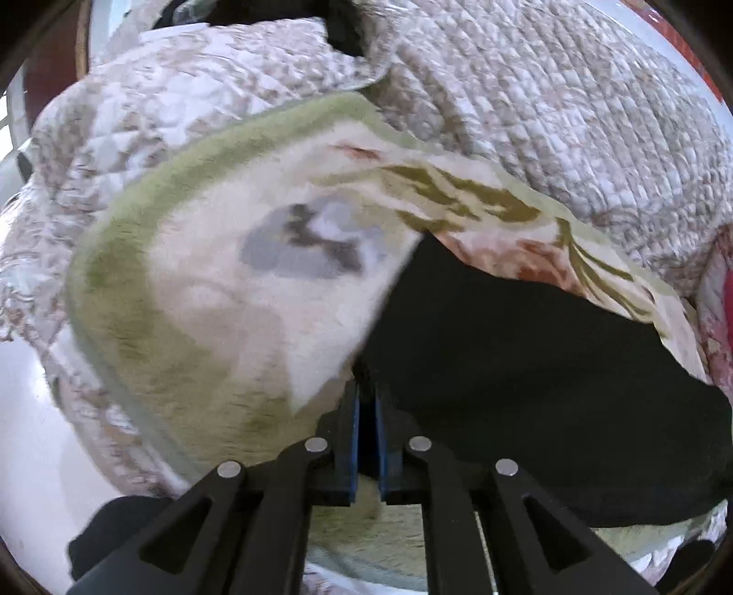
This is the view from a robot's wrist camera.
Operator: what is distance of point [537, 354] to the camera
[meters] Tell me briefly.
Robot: It's roughly 0.160 m from the lens.
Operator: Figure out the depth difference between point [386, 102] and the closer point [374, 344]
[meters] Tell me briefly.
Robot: That's about 0.232 m.
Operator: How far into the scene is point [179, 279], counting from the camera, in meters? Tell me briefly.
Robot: It's 0.141 m away.
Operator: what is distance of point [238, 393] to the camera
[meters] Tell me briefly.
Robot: Roughly 0.111 m.
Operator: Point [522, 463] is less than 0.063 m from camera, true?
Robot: No
